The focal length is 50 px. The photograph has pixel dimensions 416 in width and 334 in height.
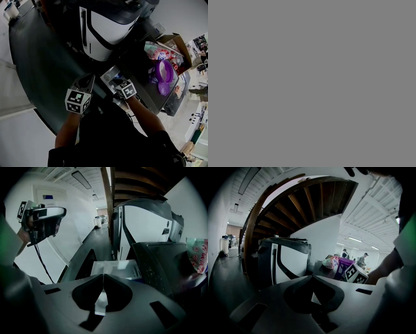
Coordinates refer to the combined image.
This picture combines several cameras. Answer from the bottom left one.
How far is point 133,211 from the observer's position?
0.884 ft

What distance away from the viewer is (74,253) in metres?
1.574

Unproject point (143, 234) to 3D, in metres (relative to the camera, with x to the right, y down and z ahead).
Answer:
(0.291, -0.111, 0.288)

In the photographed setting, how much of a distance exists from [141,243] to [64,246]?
159.7 cm

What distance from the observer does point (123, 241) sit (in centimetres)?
51.5

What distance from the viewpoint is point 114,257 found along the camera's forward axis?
1.110m

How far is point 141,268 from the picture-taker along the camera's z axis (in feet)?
0.297

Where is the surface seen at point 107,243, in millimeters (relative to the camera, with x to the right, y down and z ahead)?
(156, -234, 1807)

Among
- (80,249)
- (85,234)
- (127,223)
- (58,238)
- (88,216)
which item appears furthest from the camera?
(88,216)

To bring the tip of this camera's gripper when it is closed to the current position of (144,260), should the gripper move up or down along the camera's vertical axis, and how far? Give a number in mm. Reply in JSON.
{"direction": "up", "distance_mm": 26}

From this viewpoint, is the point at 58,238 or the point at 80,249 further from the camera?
the point at 80,249

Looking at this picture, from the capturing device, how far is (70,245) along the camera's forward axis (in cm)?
141.5

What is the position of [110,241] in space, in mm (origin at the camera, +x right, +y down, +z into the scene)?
(266, -322, 1889)

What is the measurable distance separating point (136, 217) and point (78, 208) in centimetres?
253.3

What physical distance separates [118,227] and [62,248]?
4.654ft

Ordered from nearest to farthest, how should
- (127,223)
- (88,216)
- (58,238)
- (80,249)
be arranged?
1. (127,223)
2. (58,238)
3. (80,249)
4. (88,216)

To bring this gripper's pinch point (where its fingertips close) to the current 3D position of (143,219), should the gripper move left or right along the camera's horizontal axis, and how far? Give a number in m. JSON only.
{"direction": "right", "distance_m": 0.272}

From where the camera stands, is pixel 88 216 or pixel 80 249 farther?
pixel 88 216

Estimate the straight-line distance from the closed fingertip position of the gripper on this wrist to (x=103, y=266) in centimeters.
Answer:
6.4

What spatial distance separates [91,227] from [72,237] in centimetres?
207.1

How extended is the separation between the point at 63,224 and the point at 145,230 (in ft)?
5.781

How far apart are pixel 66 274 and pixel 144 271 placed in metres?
1.484

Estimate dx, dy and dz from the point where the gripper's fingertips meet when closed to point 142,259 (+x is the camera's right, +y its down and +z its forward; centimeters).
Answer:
(10.7, -2.9, -0.3)

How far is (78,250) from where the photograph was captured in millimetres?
1733

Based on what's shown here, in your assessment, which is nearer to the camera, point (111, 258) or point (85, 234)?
point (111, 258)

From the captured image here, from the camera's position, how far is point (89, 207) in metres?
2.681

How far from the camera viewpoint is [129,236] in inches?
15.72
